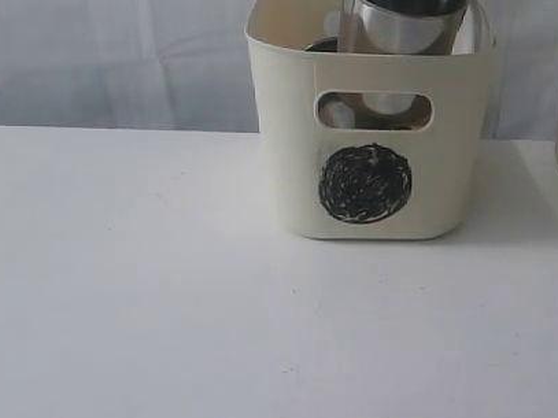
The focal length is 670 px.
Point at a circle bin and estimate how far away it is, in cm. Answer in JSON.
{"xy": [346, 181], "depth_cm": 48.0}
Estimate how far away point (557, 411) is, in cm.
37.3
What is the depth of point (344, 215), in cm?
49.8
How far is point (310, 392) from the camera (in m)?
0.38
